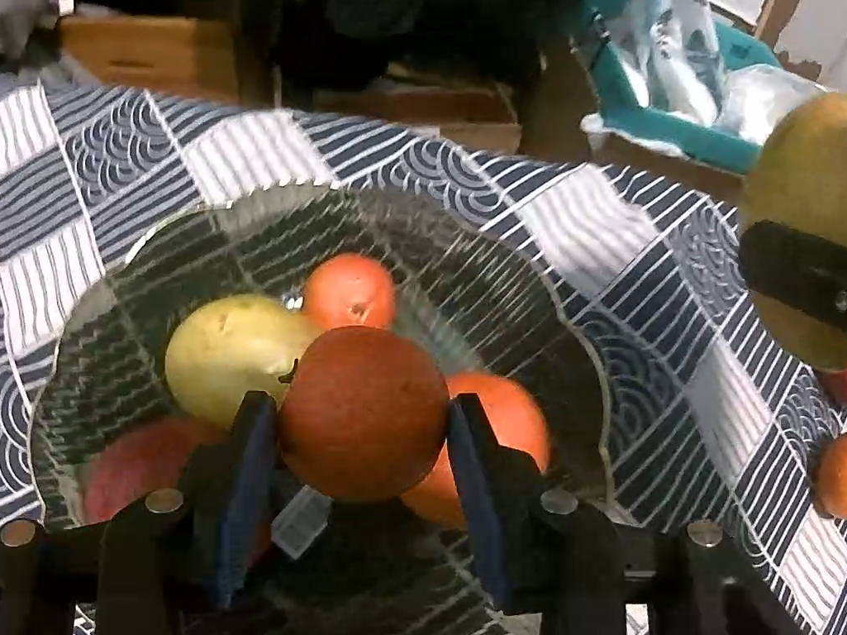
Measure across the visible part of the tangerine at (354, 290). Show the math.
True size: about 4.3 cm
Opposite edges: (303, 291), (395, 290)
Size in the image = sqrt((395 - 303)^2 + (291 - 290)^2) = 92 px
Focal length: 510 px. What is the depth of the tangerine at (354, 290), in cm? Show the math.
Depth = focal length * true size / size in the image = 510 * 4.3 / 92 = 23.8 cm
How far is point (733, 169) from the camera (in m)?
0.437
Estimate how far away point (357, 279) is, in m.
0.233
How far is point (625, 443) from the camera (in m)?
0.214
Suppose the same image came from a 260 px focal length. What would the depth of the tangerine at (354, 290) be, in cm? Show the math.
Depth = focal length * true size / size in the image = 260 * 4.3 / 92 = 12.2 cm
